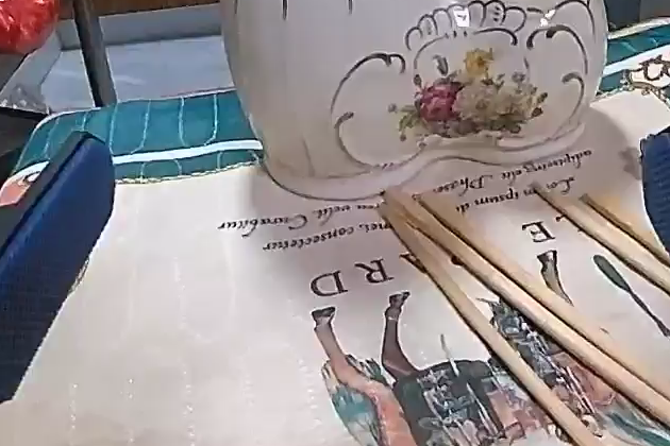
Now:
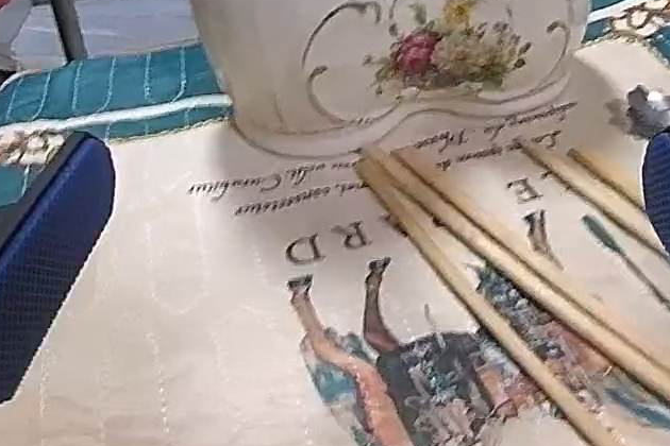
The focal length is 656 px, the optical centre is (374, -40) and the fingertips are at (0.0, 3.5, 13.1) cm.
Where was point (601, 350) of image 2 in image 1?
[606, 379]
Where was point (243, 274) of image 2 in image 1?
[269, 305]
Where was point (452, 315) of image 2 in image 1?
[466, 344]
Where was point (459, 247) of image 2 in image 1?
[475, 283]
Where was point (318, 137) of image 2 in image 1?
[344, 180]
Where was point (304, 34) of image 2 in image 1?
[333, 82]
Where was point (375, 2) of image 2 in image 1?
[400, 53]
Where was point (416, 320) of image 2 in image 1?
[432, 348]
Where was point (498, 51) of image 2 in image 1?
[516, 100]
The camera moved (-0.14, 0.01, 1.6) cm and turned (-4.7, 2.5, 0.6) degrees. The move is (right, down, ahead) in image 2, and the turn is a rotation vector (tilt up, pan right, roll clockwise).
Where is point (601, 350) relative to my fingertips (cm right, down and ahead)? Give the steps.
Match in image 1: (606, 379)
Lens distortion: too large to triangulate
Depth by eye ≈ 15.9 cm
Right of the camera ≈ 6.7 cm
Down from the camera ≈ 11.5 cm
From the fingertips = (right, down, depth) - fingertips = (6.7, 11.5, 15.9) - (0.0, 3.5, 13.1) = (6.7, 8.0, 2.8) cm
Would closing now pinch that exact spot? no
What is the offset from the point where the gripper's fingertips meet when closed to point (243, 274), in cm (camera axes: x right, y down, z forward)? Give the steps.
Match in image 1: (269, 305)
Lens distortion: too large to triangulate
Depth by eye ≈ 20.0 cm
Right of the camera ≈ -4.4 cm
Down from the camera ≈ 10.6 cm
From the fingertips = (right, down, depth) - fingertips = (-4.4, 10.6, 20.0) - (0.0, 3.5, 13.1) = (-4.4, 7.1, 6.9) cm
Would closing now pinch that exact spot? no
